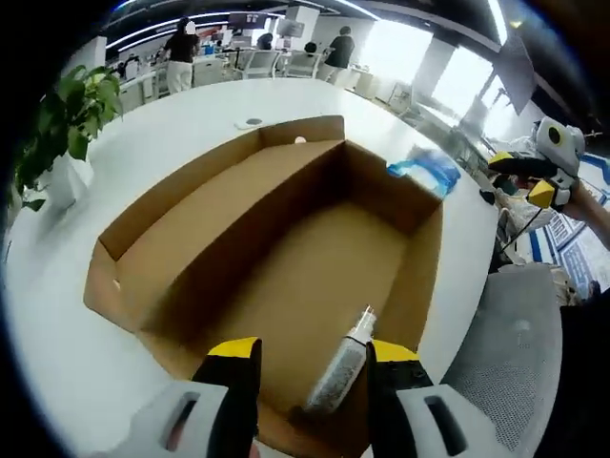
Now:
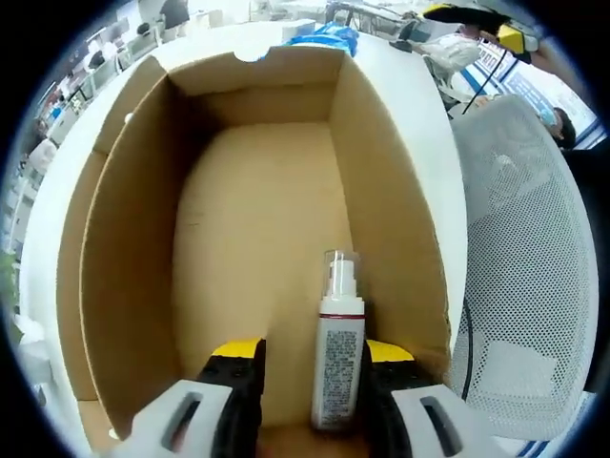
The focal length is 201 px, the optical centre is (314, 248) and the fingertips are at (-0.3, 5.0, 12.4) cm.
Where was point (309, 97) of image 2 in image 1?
[407, 216]
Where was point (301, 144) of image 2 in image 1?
[385, 243]
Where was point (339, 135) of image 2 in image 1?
[410, 254]
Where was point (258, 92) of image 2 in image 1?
[383, 194]
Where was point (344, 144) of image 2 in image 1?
[409, 260]
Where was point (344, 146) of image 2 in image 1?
[408, 262]
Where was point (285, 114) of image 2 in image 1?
[387, 217]
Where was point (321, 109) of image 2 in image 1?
[409, 228]
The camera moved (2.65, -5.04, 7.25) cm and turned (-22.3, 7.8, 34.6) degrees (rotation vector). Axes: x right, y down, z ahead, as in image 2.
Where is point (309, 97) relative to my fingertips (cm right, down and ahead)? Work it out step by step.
Match in image 1: (407, 216)
Lens distortion: too large to triangulate
Estimated depth ≈ 15.0 cm
Right of the camera ≈ -0.5 cm
Down from the camera ≈ -14.1 cm
Offset = (right, down, depth) − fingertips = (-0.5, -14.1, 15.0) − (-0.3, 5.0, 12.4) = (-0.2, -19.1, 2.6) cm
Between the fingers? no
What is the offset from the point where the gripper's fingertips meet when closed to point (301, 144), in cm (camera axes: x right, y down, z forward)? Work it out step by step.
Match in image 1: (385, 243)
Lens distortion: too large to triangulate
Estimated depth ≈ 17.5 cm
Right of the camera ≈ -1.2 cm
Down from the camera ≈ -10.0 cm
Offset = (right, down, depth) − fingertips = (-1.2, -10.0, 17.5) − (-0.3, 5.0, 12.4) = (-0.9, -15.0, 5.1) cm
Between the fingers? no
